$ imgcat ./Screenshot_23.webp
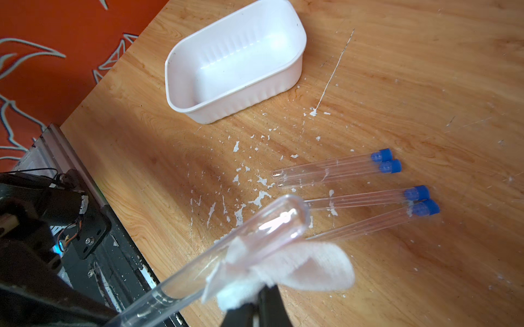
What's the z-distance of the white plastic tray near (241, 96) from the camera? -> 29.9 centimetres.
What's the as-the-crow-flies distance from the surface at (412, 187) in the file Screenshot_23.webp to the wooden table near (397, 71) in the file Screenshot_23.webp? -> 17.3 centimetres.
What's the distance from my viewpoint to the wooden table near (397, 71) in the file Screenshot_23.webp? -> 28.7 centimetres.
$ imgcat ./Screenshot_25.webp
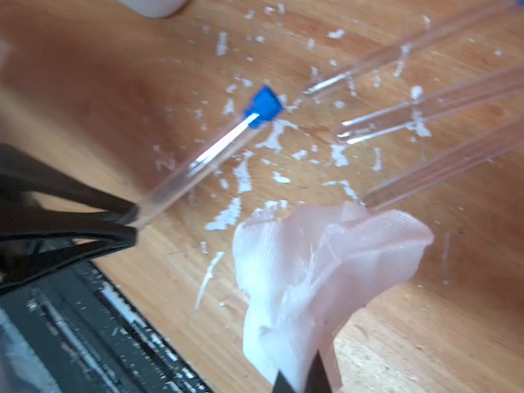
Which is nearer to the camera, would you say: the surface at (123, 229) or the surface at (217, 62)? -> The surface at (123, 229).
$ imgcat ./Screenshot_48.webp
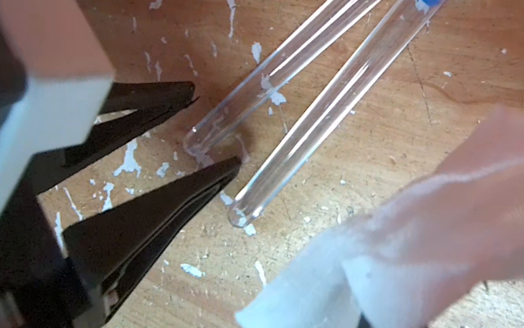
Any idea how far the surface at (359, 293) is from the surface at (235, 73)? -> 17.6 centimetres.
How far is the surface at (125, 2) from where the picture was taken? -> 28.2 centimetres.
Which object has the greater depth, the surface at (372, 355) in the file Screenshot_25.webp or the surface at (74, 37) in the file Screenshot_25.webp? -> The surface at (74, 37) in the file Screenshot_25.webp.
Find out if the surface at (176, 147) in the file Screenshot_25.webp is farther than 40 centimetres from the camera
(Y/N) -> N.
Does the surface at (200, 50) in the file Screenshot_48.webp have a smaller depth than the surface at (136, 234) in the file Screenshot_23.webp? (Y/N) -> Y.
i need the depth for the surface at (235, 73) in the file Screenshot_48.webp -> 24.2 centimetres.
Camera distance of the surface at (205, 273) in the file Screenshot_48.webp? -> 27.6 centimetres.
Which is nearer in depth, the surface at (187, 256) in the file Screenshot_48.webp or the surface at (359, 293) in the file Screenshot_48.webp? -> The surface at (359, 293) in the file Screenshot_48.webp.
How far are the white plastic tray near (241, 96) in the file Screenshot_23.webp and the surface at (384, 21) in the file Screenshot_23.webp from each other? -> 28.4 centimetres.
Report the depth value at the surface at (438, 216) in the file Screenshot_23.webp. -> 21.6 centimetres.
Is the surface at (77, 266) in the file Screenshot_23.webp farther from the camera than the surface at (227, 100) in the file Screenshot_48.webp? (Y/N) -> Y.
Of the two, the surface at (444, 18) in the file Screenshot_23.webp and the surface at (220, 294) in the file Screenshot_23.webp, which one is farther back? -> The surface at (444, 18) in the file Screenshot_23.webp.
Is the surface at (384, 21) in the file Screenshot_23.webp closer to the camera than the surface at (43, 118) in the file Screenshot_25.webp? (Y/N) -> Y.
